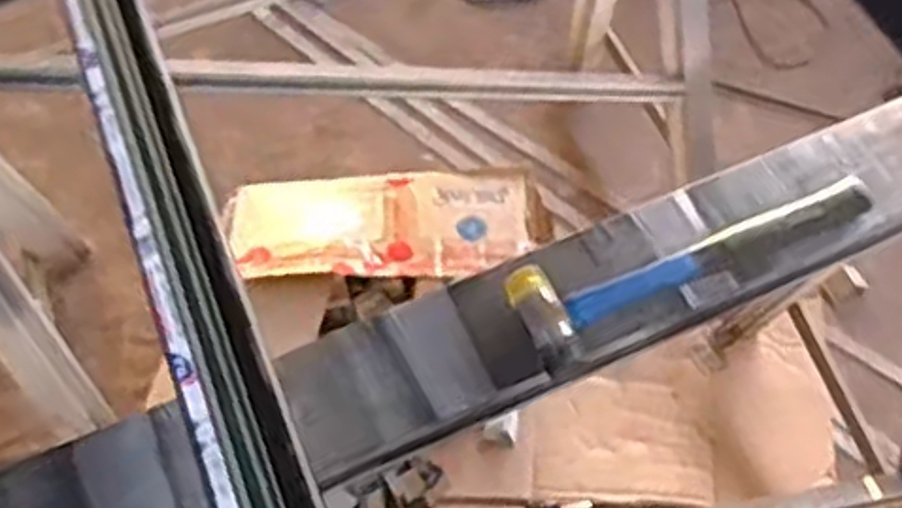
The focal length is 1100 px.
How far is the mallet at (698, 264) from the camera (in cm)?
86.4
